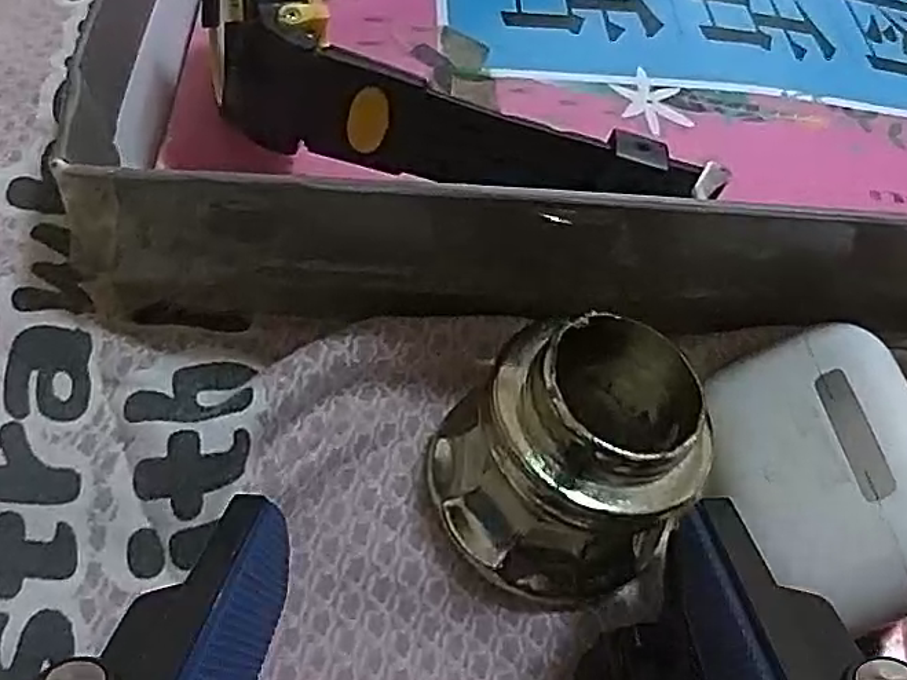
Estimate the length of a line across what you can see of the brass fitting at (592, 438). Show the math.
Physical size ≈ 4.8 cm
Endpoints: (480, 574), (672, 342)
Size in pixels = √((672 − 480)² + (574 − 342)²) = 301 px
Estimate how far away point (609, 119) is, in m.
0.181
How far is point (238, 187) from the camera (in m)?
0.120
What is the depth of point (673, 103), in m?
0.186
